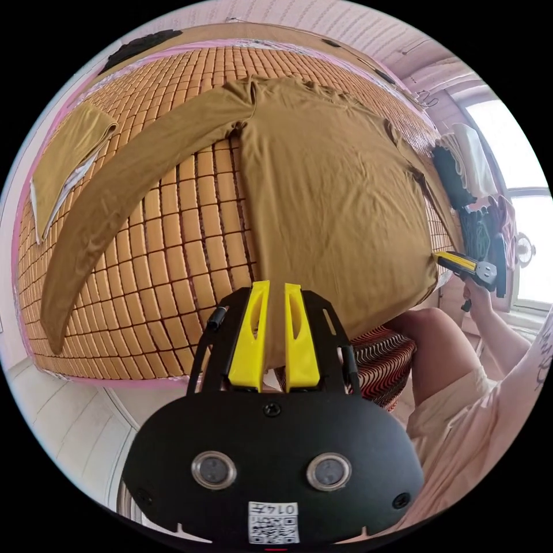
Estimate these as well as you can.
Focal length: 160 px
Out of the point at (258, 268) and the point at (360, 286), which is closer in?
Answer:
The point at (258, 268).
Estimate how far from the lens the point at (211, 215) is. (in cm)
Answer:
20.5 cm.
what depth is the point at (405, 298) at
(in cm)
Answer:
32.5 cm.
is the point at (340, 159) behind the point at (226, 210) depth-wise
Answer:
Yep.
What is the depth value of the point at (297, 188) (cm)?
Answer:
23.5 cm.
